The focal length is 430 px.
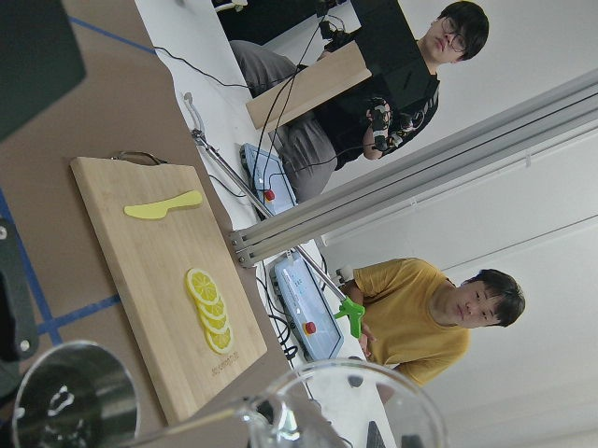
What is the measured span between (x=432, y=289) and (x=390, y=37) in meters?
0.983

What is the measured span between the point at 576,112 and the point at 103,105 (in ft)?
2.131

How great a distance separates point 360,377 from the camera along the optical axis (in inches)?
13.52

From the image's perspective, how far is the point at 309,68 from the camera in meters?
1.328

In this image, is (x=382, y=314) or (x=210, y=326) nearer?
(x=210, y=326)

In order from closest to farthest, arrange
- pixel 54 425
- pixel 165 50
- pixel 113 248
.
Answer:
pixel 54 425 < pixel 113 248 < pixel 165 50

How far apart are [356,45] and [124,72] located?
794mm

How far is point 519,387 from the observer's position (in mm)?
2493

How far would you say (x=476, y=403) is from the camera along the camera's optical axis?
8.474 ft

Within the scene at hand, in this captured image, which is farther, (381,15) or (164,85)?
(381,15)

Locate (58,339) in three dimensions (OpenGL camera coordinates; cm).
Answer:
(-23.2, -11.2, -41.3)

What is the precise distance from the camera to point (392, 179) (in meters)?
0.659

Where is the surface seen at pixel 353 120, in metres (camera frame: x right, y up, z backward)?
(0.207, 0.394, -1.673)

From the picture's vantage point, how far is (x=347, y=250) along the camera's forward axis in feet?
8.934

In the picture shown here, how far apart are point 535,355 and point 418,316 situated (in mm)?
1161

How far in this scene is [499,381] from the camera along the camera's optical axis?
2.529 m

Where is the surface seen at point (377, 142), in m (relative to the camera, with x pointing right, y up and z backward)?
(0.240, 0.251, -1.351)

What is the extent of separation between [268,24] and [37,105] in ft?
8.756

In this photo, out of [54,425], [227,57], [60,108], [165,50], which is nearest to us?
[54,425]

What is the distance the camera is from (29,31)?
0.098 meters

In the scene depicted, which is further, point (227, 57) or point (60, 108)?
point (227, 57)

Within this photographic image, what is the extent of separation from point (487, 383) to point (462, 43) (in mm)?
1978

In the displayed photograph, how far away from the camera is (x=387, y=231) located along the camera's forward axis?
103.15 inches
